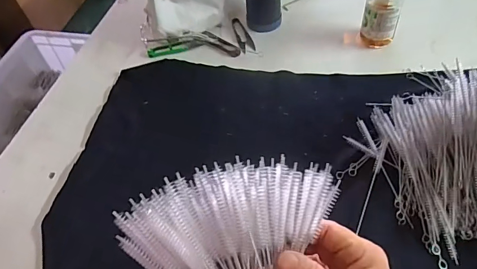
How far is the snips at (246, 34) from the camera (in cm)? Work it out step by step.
Opposite edges: (235, 17), (254, 51)
Physical size ~ 7.5 cm
Apparent size = sqrt((254 - 235)**2 + (51 - 17)**2) = 39 px
Focal length ~ 380 px
Distance = focal length * physical size / apparent size = 380 * 7.5 / 39 = 73.1 cm
